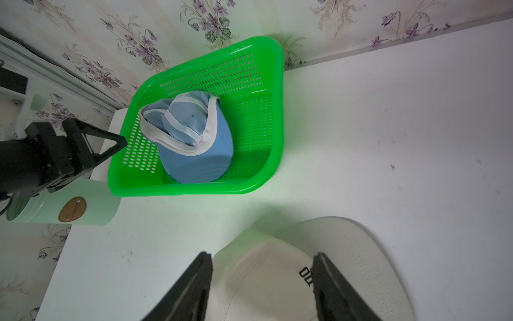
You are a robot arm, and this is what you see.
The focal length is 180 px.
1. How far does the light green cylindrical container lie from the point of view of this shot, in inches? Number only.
16.2
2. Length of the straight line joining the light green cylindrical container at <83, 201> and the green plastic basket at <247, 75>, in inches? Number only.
17.9
